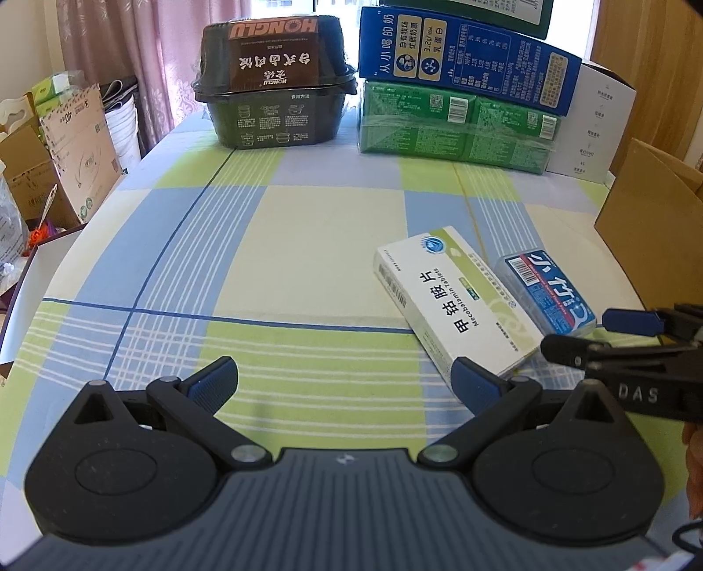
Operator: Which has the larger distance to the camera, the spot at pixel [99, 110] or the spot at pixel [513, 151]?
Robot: the spot at pixel [99, 110]
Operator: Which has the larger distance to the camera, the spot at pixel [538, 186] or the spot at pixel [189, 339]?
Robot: the spot at pixel [538, 186]
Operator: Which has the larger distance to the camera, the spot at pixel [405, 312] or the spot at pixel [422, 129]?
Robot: the spot at pixel [422, 129]
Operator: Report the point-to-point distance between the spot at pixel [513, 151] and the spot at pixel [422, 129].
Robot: 5.0 in
